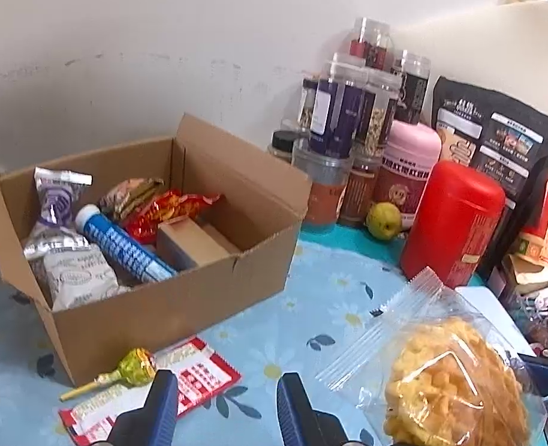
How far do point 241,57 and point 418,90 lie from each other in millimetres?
294

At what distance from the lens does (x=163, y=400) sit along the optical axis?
8.9 centimetres

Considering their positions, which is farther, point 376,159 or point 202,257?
point 376,159

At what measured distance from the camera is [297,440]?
7.8 centimetres

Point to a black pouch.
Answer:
[501, 132]

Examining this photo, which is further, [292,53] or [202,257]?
[292,53]

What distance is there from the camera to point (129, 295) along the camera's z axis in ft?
0.719

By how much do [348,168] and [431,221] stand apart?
0.126 metres

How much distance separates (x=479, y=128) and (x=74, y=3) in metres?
0.732

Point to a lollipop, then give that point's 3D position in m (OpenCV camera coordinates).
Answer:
(132, 366), at (-0.097, 0.098, 0.227)

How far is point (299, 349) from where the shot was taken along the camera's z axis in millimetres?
309

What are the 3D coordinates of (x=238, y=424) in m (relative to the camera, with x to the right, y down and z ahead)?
(-0.023, 0.143, 0.234)

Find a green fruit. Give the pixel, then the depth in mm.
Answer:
(382, 220), 496 mm

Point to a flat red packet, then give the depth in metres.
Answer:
(201, 381), 0.252 metres

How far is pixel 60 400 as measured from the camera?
210 mm

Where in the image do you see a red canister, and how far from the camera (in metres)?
(453, 222), 0.383 metres

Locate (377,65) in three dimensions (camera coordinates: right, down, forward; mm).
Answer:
(165, -248, 525)

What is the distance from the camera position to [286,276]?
0.368 meters

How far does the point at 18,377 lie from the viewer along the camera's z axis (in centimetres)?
21.1

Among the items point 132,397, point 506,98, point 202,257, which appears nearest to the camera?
point 132,397

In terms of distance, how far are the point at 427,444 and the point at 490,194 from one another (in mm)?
342

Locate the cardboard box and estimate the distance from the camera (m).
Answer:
(165, 300), 0.246 m

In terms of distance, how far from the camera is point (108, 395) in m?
0.222
